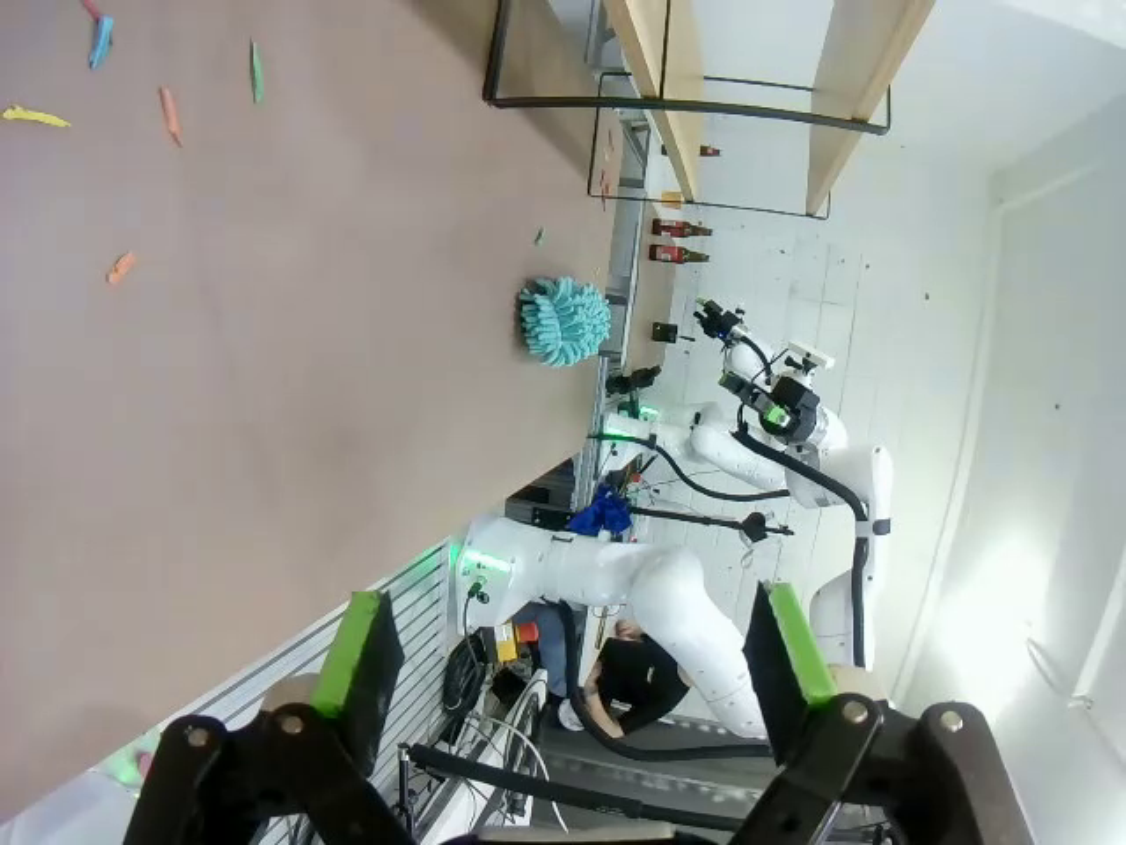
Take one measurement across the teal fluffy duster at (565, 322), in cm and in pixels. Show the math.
Real size ≈ 10.8 cm
Edge pixels: (563, 277), (568, 365)
Size in pixels = √((568 - 563)² + (365 - 277)²) = 88 px
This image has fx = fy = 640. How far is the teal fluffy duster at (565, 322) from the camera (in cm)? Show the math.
Depth = focal length × real size / size in pixels = 640 × 10.8 / 88 = 78.5 cm
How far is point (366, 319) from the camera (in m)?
0.426
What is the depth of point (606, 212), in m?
1.048
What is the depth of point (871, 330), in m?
2.698
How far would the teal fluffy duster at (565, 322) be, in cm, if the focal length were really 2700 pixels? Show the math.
Depth = focal length × real size / size in pixels = 2700 × 10.8 / 88 = 331.4 cm
